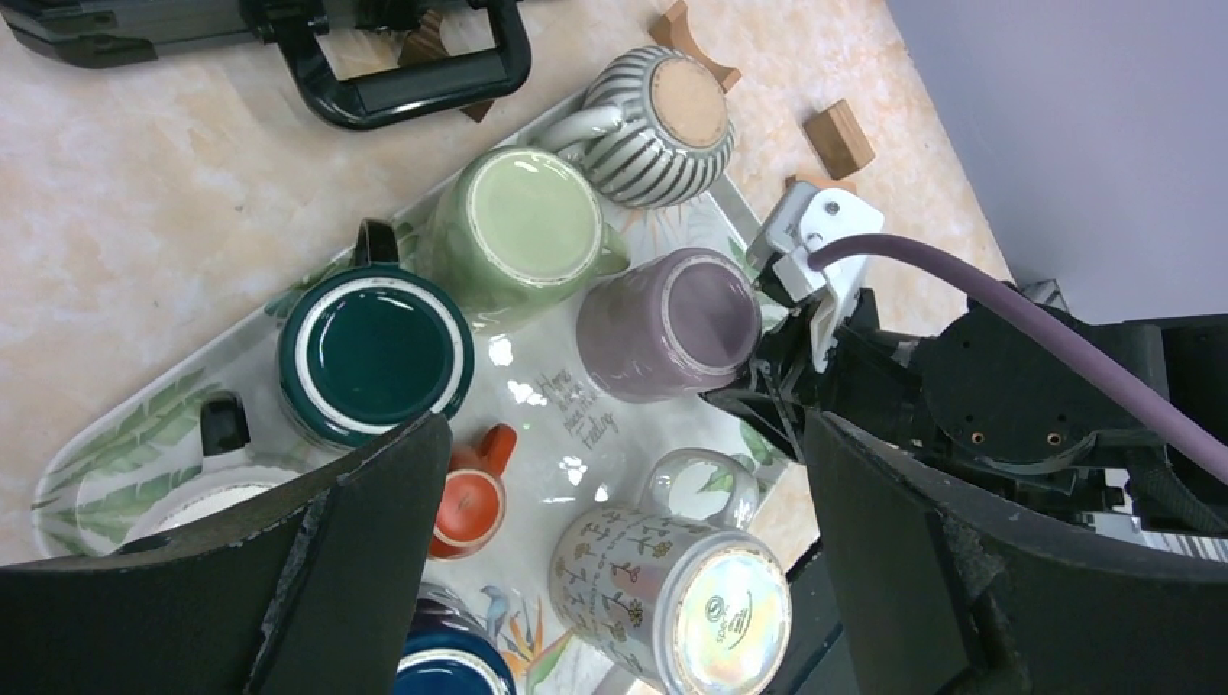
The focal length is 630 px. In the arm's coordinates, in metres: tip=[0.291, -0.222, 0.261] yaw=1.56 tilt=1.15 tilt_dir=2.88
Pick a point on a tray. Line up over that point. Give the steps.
Tray: pixel (594, 440)
Where the gripper would land: (423, 462)
Gap right in the picture ≈ 0.107 m
Gap up in the picture ≈ 0.015 m
Picture right, in the arm's axes = (cos(yaw), sin(yaw)) = (cos(1.56), sin(1.56)) = (0.011, 1.000)
Picture up, in the arm's axes = (-sin(yaw), cos(yaw)) = (-1.000, 0.011)
Move = gap right × picture right + gap up × picture up = 0.107 × (0.011, 1.000) + 0.015 × (-1.000, 0.011) = (-0.014, 0.107) m
Goal = tip + move = (0.291, -0.222) + (-0.014, 0.107) = (0.277, -0.115) m
Length of the move = √((-0.014)² + 0.107²) = 0.108 m
Lined up before the move (within 0.02 m)? 0.108 ≥ 0.02, so no
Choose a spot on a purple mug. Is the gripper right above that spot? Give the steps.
Purple mug: pixel (666, 326)
Where the gripper would land: (423, 462)
Gap right in the picture ≈ 0.100 m
Gap up in the picture ≈ 0.069 m
Picture right, in the arm's axes = (cos(yaw), sin(yaw)) = (cos(1.56), sin(1.56)) = (0.011, 1.000)
Picture up, in the arm's axes = (-sin(yaw), cos(yaw)) = (-1.000, 0.011)
Move = gap right × picture right + gap up × picture up = 0.100 × (0.011, 1.000) + 0.069 × (-1.000, 0.011) = (-0.068, 0.101) m
Goal = tip + move = (0.291, -0.222) + (-0.068, 0.101) = (0.223, -0.121) m
Length of the move = √((-0.068)² + 0.101²) = 0.122 m
Lined up (within 0.02 m)? 0.122 ≥ 0.02, so no
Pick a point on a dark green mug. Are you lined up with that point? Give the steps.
Dark green mug: pixel (372, 340)
Where the gripper would land: (423, 462)
Gap right in the picture ≈ -0.042 m
Gap up in the picture ≈ 0.048 m
Picture right, in the arm's axes = (cos(yaw), sin(yaw)) = (cos(1.56), sin(1.56)) = (0.011, 1.000)
Picture up, in the arm's axes = (-sin(yaw), cos(yaw)) = (-1.000, 0.011)
Move = gap right × picture right + gap up × picture up = -0.042 × (0.011, 1.000) + 0.048 × (-1.000, 0.011) = (-0.048, -0.041) m
Goal = tip + move = (0.291, -0.222) + (-0.048, -0.041) = (0.243, -0.263) m
Length of the move = √((-0.048)² + (-0.041)²) = 0.063 m
Lined up (within 0.02 m)? 0.063 ≥ 0.02, so no
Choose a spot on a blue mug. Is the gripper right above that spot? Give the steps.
Blue mug: pixel (449, 665)
Where the gripper would land: (423, 462)
Gap right in the picture ≈ 0.001 m
Gap up in the picture ≈ -0.089 m
Picture right, in the arm's axes = (cos(yaw), sin(yaw)) = (cos(1.56), sin(1.56)) = (0.011, 1.000)
Picture up, in the arm's axes = (-sin(yaw), cos(yaw)) = (-1.000, 0.011)
Move = gap right × picture right + gap up × picture up = 0.001 × (0.011, 1.000) + (-0.089) × (-1.000, 0.011) = (0.089, 0.000) m
Goal = tip + move = (0.291, -0.222) + (0.089, 0.000) = (0.380, -0.222) m
Length of the move = √(0.089² + 0.000²) = 0.089 m
Lined up (within 0.02 m)? 0.089 ≥ 0.02, so no
